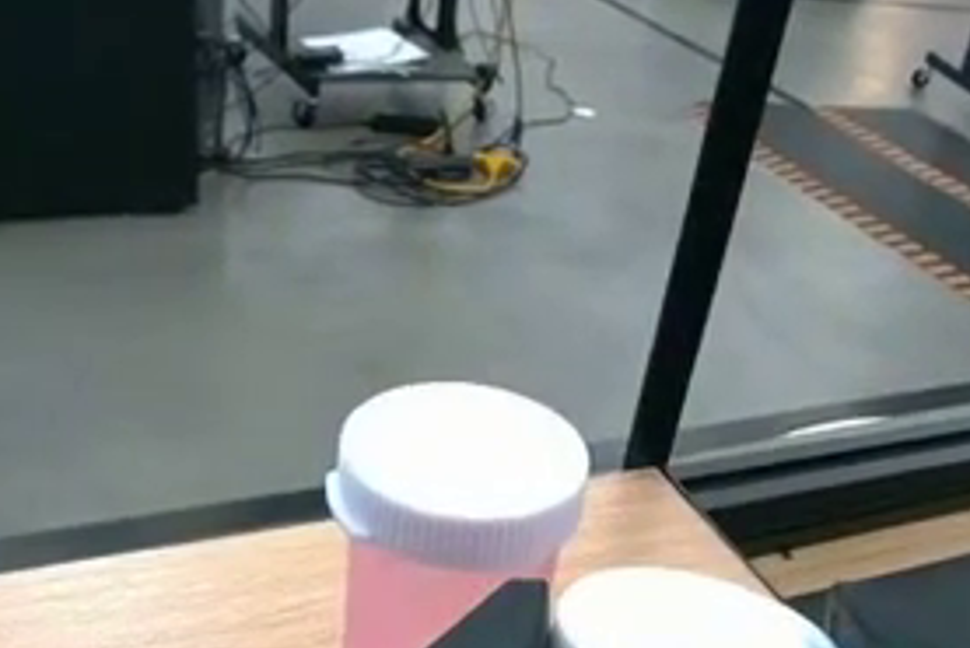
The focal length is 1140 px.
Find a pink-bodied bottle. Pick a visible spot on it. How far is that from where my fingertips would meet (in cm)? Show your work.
Where the fingertips would meet: pixel (693, 632), depth ~ 11.0 cm
Pink-bodied bottle: pixel (456, 481), depth ~ 11.6 cm
Forward = object depth - fingertip depth = 11.6 - 11.0 = 0.6 cm
Right of the fingertips ~ -2.3 cm
Down from the fingertips ~ -1.4 cm
Straight-line distance = sqrt(forward**2 + right**2 + down**2) = sqrt(0.6**2 + (-2.3)**2 + (-1.4)**2) = 2.8 cm
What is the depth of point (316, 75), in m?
2.86
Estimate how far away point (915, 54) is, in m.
4.46
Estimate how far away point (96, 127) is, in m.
2.18
